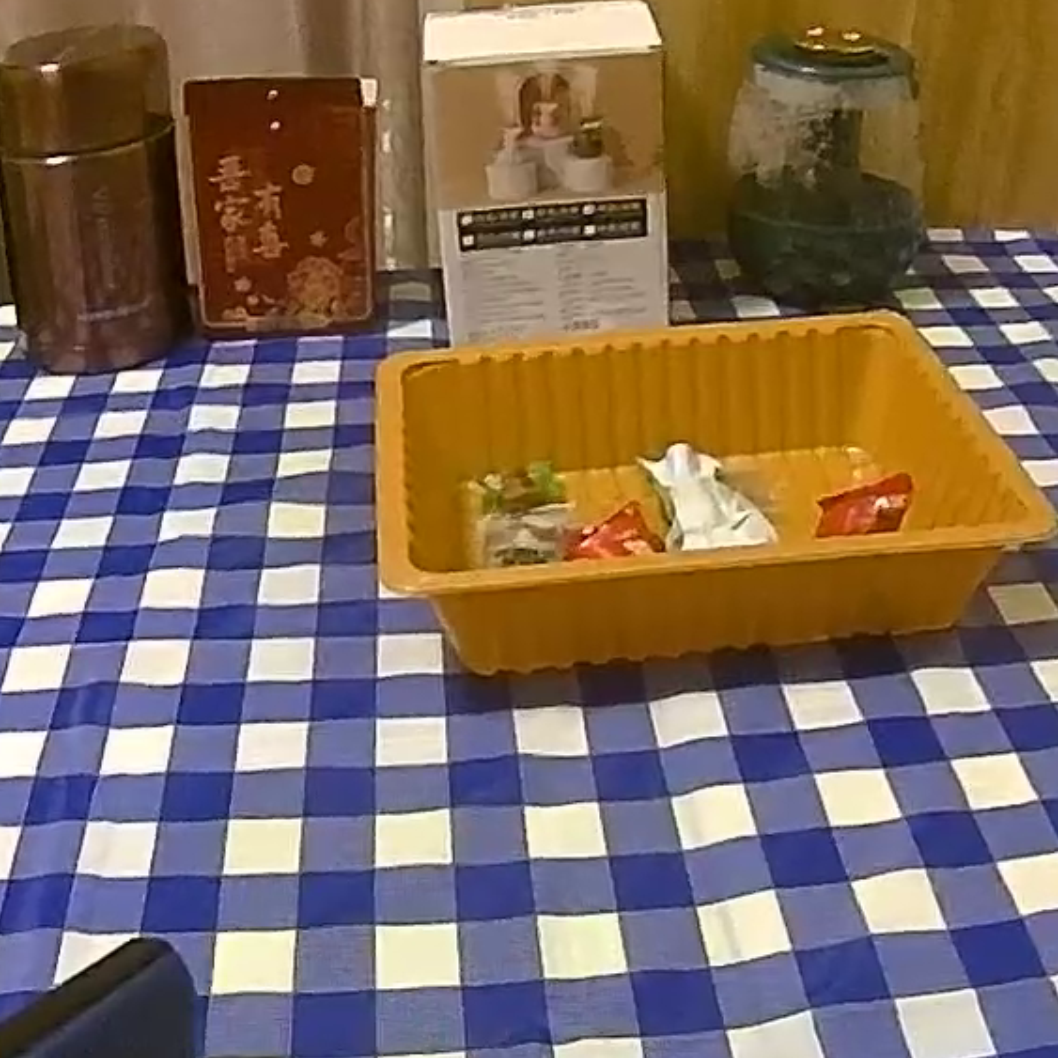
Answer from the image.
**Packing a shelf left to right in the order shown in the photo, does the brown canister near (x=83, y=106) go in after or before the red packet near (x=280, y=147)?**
before

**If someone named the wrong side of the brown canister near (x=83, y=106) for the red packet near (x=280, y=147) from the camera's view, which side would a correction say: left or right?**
right

